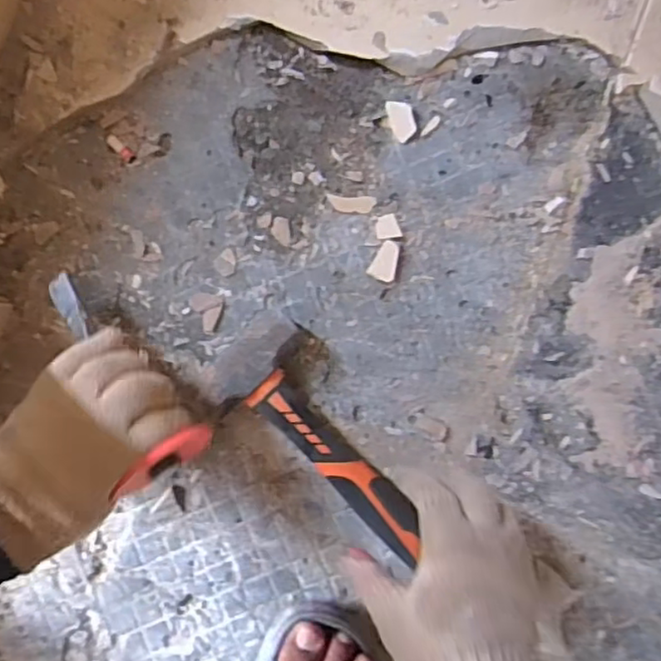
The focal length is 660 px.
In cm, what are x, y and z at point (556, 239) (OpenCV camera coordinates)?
(18.5, -7.9, 56.9)

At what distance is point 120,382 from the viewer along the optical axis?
41.6 cm

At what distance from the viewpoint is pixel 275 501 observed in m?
0.554

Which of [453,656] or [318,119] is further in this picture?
[318,119]

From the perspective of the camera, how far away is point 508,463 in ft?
1.864

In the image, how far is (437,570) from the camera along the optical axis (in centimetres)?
43.6

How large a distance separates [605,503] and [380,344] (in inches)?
8.81

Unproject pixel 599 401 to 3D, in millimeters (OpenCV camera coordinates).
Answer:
(216, 55, 572)

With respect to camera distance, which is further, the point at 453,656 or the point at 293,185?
the point at 293,185

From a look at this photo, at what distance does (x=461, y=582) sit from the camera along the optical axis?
0.430 meters

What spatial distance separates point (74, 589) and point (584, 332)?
0.473m

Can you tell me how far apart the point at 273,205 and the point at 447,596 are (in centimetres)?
32.0

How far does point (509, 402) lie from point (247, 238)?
0.258 metres

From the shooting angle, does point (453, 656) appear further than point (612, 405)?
No

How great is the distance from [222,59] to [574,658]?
57.2 cm

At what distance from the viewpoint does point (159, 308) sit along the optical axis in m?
0.539

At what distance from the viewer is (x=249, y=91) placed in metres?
0.545

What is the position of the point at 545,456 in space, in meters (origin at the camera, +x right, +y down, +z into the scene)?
(0.172, 0.101, 0.571)

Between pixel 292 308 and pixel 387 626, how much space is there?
9.60 inches

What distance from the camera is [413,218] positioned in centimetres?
55.9

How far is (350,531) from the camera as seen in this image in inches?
21.86
